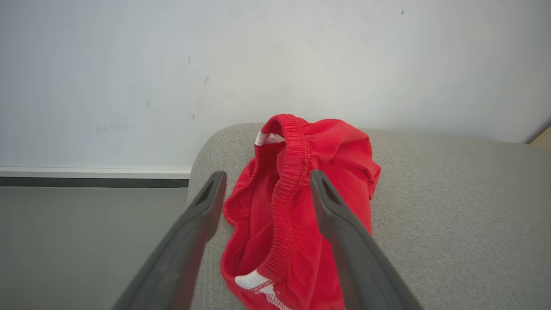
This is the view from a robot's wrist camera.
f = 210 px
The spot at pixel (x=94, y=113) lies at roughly 0.426 m from the camera.
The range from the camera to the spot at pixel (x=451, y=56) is 0.428 m.
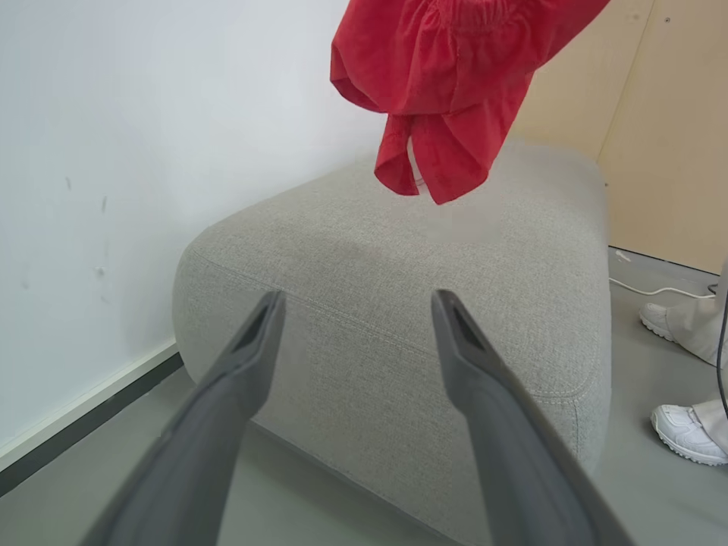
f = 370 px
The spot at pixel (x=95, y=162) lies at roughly 0.461 m from the camera.
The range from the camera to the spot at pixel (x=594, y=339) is 0.385 m.
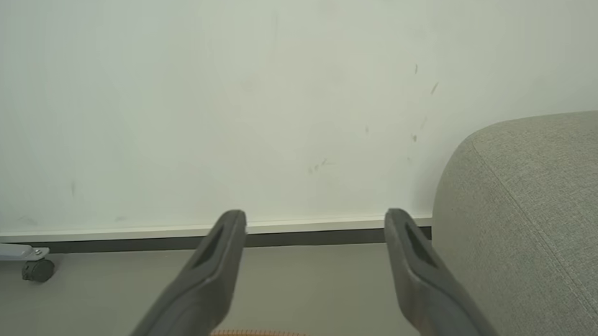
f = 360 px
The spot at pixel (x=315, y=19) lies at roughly 0.590 m from the camera.
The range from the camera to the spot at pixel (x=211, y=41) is 0.631 m.
